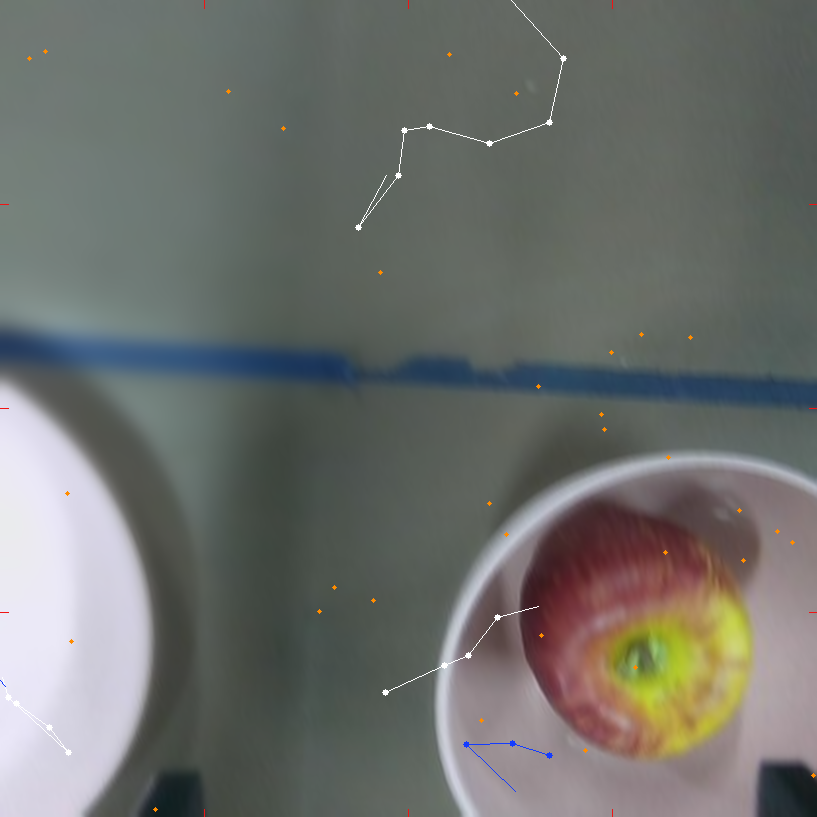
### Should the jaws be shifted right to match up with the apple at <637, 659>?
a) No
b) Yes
b)

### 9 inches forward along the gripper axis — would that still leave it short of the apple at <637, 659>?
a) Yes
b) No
b)

